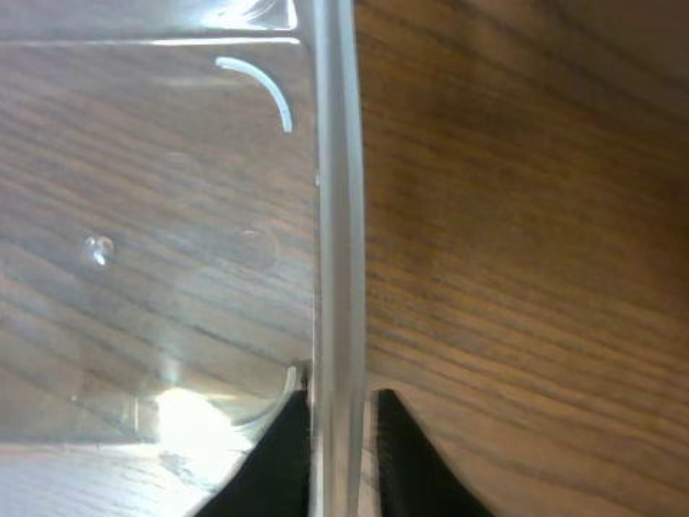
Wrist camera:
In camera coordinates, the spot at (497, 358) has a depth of eighteen centimetres.
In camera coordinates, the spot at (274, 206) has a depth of eighteen centimetres.
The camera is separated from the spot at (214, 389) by nineteen centimetres.
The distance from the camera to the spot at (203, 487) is nineteen centimetres.
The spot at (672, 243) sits eighteen centimetres from the camera.
